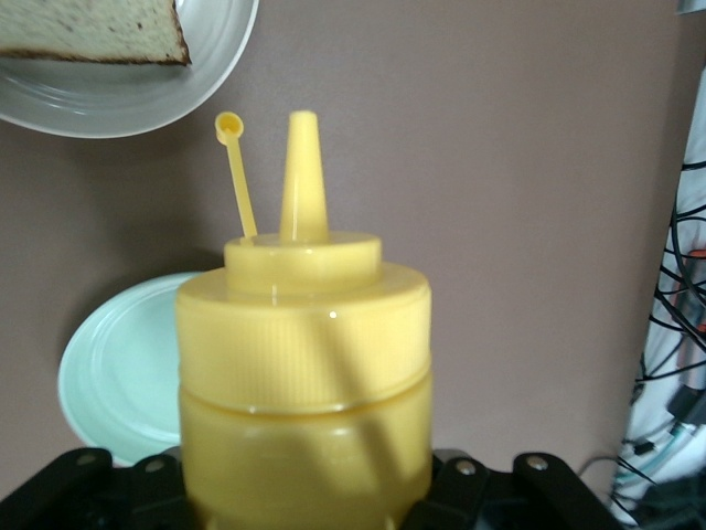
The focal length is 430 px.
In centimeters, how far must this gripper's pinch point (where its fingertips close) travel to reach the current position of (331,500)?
8.5

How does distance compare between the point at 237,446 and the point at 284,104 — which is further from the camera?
the point at 284,104

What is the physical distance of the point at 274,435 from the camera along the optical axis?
79 mm

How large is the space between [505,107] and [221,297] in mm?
335

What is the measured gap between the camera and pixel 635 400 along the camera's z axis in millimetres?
630

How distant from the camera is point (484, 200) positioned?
381 mm

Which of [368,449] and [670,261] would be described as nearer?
[368,449]

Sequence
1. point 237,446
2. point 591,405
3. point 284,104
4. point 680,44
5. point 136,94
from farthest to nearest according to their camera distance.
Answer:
1. point 591,405
2. point 680,44
3. point 284,104
4. point 136,94
5. point 237,446

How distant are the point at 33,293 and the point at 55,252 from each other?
0.035m

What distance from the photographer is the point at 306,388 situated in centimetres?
7.7

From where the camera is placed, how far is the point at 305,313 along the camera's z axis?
75mm

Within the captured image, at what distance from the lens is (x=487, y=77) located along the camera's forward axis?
33.2 centimetres

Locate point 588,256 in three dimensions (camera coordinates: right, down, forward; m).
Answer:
(0.248, -0.011, 0.452)

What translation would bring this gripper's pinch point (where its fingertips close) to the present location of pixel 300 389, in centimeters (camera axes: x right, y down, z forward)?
(0.1, -3.8, -8.7)

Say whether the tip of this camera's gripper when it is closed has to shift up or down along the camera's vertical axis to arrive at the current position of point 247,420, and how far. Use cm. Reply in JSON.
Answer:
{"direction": "up", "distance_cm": 3.1}

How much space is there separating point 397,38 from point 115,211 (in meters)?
0.230

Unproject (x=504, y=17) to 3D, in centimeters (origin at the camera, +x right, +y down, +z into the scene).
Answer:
(11.1, -18.7, 31.6)

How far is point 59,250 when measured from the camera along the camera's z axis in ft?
0.949

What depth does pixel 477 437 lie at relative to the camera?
0.528 metres

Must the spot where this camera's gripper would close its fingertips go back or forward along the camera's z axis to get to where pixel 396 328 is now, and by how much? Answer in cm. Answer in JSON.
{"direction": "back", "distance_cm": 6.8}

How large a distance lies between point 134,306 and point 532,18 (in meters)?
0.367

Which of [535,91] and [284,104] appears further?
[535,91]

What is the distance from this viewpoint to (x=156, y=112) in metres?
0.256

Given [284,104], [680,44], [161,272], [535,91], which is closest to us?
[284,104]

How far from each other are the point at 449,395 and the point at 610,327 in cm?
22.1

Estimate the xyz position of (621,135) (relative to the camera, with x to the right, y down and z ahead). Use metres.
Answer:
(0.250, -0.124, 0.397)

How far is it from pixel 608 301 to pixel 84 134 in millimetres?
530
